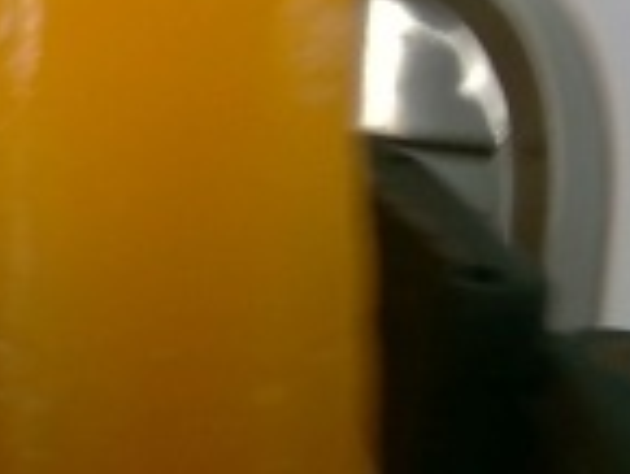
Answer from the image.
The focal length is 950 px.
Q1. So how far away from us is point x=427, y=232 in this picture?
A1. Close to 9.2 centimetres.

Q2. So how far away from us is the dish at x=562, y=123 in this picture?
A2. Close to 17.7 centimetres.

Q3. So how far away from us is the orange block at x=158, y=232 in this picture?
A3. Close to 7.2 centimetres.

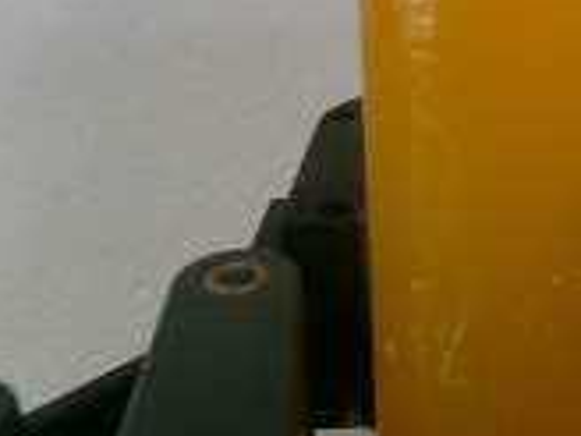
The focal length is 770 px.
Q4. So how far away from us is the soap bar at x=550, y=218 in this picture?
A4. Close to 6.9 centimetres.

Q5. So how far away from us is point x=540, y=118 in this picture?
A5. Close to 7.0 centimetres.

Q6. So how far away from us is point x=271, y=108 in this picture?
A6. Close to 16.3 centimetres.

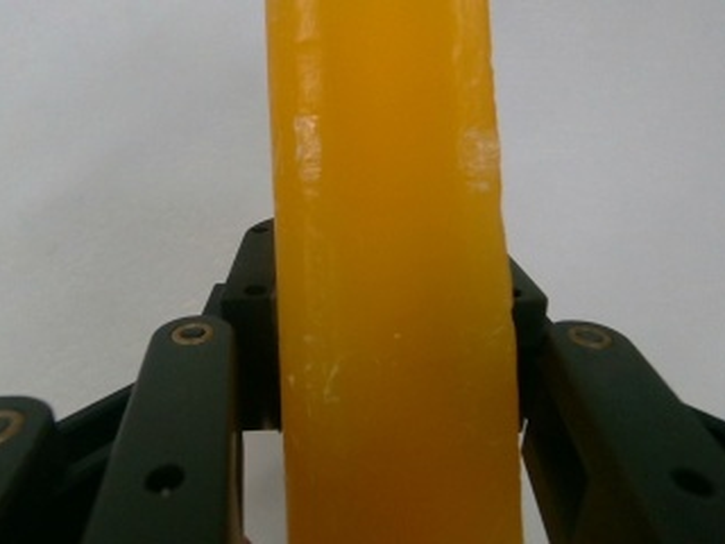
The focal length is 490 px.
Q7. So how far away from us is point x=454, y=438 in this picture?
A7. Close to 7.2 centimetres.

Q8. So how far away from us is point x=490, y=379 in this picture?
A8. Close to 7.4 centimetres.

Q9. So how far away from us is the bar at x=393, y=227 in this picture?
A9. Close to 7.4 centimetres.

